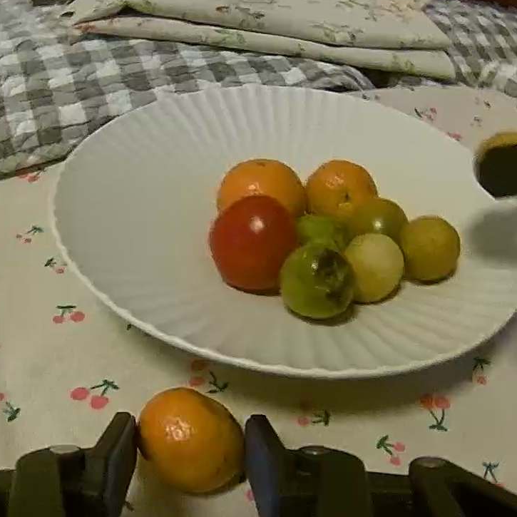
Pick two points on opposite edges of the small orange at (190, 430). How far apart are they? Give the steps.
True size ≈ 3.3 cm
Edge pixels: (188, 388), (194, 495)
Apparent size = √((194 − 188)² + (495 − 388)²) = 107 px
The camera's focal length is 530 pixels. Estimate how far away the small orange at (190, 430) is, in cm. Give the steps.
Depth = focal length × true size / apparent size = 530 × 3.3 / 107 = 16.3 cm
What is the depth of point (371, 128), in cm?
28.1
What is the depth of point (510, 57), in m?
0.42
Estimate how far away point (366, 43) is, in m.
0.37
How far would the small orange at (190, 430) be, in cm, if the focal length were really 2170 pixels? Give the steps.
Depth = focal length × true size / apparent size = 2170 × 3.3 / 107 = 66.9 cm
